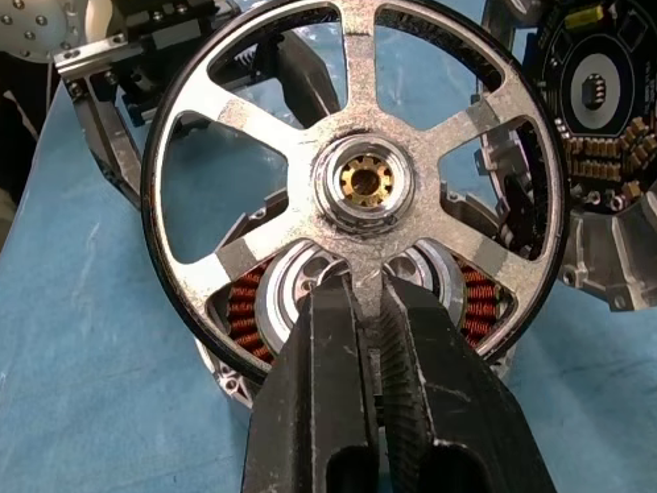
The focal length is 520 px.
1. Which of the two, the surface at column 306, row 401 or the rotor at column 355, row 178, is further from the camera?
The rotor at column 355, row 178.
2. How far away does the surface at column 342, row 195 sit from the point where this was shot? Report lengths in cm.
I'd estimate 9.5 cm.
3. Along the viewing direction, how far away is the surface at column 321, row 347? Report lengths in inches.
2.8 in.
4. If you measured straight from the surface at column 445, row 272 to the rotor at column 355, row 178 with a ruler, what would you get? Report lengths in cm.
Around 2.6 cm, point to point.
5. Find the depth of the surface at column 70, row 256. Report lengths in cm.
Close to 23.2 cm.
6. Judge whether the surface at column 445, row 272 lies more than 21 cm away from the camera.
no
